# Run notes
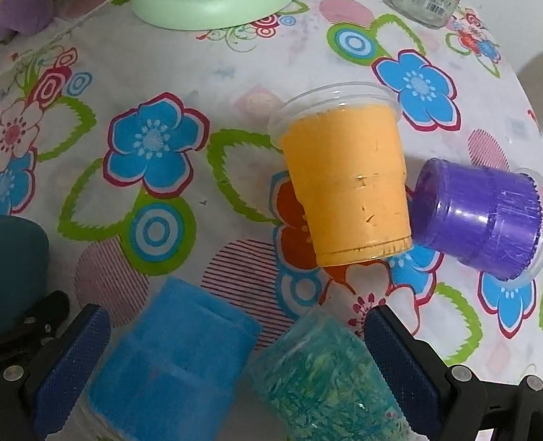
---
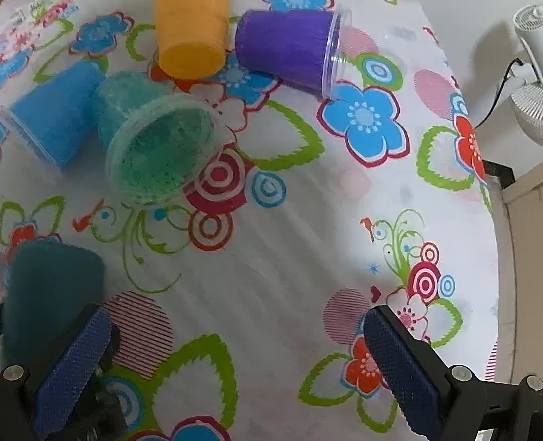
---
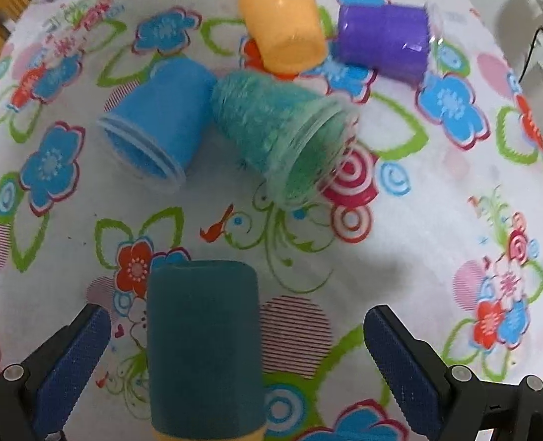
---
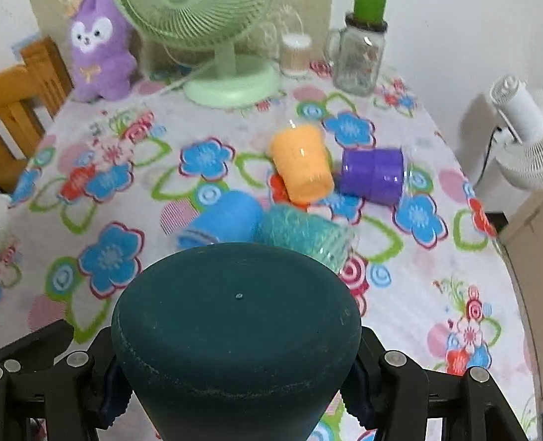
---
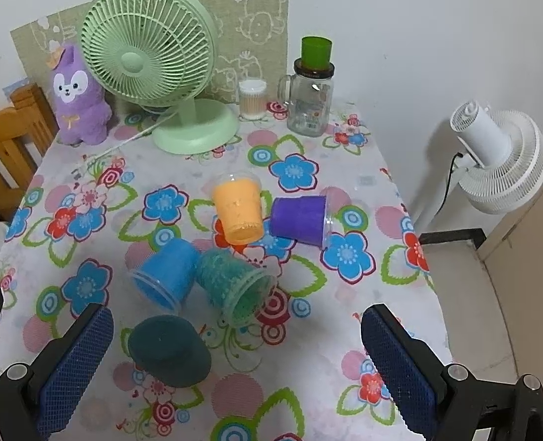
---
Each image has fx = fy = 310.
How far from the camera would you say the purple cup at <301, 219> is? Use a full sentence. Looking through the camera, the purple cup at <301, 219> is about 39.3 cm away.
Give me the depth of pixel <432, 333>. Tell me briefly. Looking through the camera, pixel <432, 333> is about 35.8 cm away.
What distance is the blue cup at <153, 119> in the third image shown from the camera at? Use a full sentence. The camera sees the blue cup at <153, 119> in the third image shown at a depth of 16.1 cm.
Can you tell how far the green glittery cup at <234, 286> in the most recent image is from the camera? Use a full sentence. As far as I can tell, the green glittery cup at <234, 286> in the most recent image is 32.1 cm from the camera.
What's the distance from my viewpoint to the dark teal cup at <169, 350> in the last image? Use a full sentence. Along the camera's viewing axis, the dark teal cup at <169, 350> in the last image is 23.6 cm out.
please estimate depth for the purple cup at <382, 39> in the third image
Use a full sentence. Relative to the camera, the purple cup at <382, 39> in the third image sits at a depth of 19.2 cm.
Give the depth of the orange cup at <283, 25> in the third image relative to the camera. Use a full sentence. Looking through the camera, the orange cup at <283, 25> in the third image is about 19.5 cm away.
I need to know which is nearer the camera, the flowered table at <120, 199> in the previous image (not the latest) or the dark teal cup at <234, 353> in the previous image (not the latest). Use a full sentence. Comparing the flowered table at <120, 199> in the previous image (not the latest) with the dark teal cup at <234, 353> in the previous image (not the latest), the nearer to the camera is the dark teal cup.
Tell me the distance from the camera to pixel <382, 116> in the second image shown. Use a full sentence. The image puts pixel <382, 116> in the second image shown at a depth of 24.1 cm.
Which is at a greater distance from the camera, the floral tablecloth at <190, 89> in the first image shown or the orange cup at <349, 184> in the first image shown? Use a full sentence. Looking at the floral tablecloth at <190, 89> in the first image shown and the orange cup at <349, 184> in the first image shown, the one further back is the floral tablecloth.
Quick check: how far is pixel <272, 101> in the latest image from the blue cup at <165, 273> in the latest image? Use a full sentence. The distance of pixel <272, 101> in the latest image from the blue cup at <165, 273> in the latest image is about 49.0 cm.
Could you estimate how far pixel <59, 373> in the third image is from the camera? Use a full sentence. The z-distance from the camera to pixel <59, 373> in the third image is 6.4 cm.
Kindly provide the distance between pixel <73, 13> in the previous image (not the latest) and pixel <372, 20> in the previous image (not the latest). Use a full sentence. Taking depth into account, pixel <73, 13> in the previous image (not the latest) and pixel <372, 20> in the previous image (not the latest) are 52.6 cm apart.
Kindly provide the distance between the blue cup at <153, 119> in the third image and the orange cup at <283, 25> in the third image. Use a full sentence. distance from the blue cup at <153, 119> in the third image to the orange cup at <283, 25> in the third image is roughly 12.1 cm
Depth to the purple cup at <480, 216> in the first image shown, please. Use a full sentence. The camera depth at the purple cup at <480, 216> in the first image shown is 13.8 cm.
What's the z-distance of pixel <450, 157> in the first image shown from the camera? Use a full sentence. Relative to the camera, pixel <450, 157> in the first image shown sits at a depth of 21.0 cm.
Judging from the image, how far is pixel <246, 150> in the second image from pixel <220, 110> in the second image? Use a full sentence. The estimated distance from pixel <220, 110> in the second image to pixel <246, 150> in the second image is 4.3 cm.
